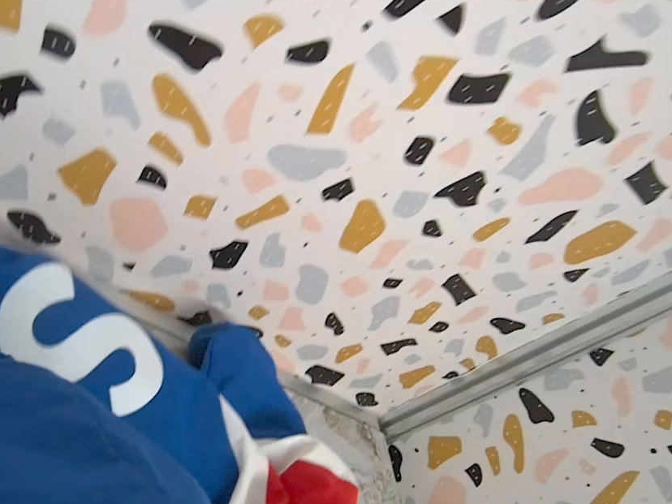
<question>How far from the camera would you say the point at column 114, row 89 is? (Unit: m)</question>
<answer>It's about 0.370 meters away.</answer>
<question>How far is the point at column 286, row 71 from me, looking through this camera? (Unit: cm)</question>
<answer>It's roughly 39.8 centimeters from the lens.</answer>
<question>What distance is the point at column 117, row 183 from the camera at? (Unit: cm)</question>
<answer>The depth is 42.3 centimeters.</answer>
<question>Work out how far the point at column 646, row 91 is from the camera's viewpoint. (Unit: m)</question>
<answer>Estimated at 0.498 meters.</answer>
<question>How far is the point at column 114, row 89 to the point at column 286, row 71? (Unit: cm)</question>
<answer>That's roughly 12.3 centimeters.</answer>
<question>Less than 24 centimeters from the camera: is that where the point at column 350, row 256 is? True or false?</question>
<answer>False</answer>
